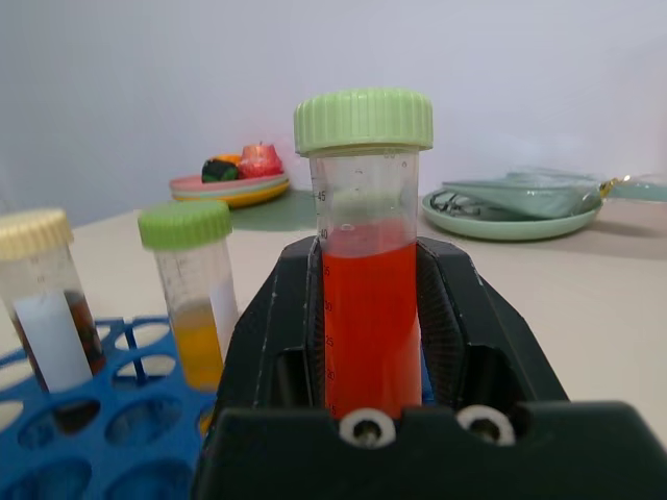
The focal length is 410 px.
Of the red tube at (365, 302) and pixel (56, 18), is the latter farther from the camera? Yes.
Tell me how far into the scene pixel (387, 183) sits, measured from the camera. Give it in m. 0.087 meters from the camera.
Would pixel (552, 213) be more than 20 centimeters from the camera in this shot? Yes.
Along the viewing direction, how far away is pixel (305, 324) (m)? Depth: 0.068 meters.
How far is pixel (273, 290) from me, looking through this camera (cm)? Its depth is about 7.9 centimeters.
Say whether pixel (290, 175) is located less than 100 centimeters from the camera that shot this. Yes.
